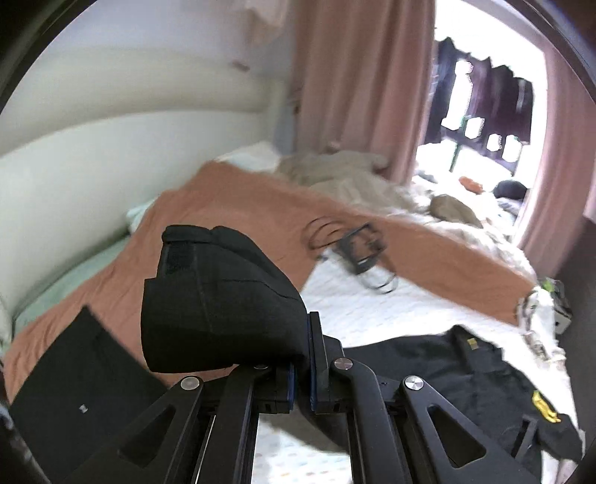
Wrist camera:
**Question:** So how far away from us is the spot at pixel 145,104 in this picture?
**Answer:** about 0.500 metres

**Question:** Pick the nearer of the brown blanket @ 238,201 and the spot at pixel 363,197.
**Answer:** the brown blanket @ 238,201

**Question:** How much distance separates the camera from the white dotted sheet @ 373,309?
**Answer:** about 0.568 metres

**Question:** Please tell me whether the spot at pixel 288,235 or the spot at pixel 326,166 is farther from the camera.
**Answer:** the spot at pixel 326,166

**Question:** Which is closer to the camera if you compare the spot at pixel 159,168 and the spot at pixel 327,426?
**Answer:** the spot at pixel 327,426

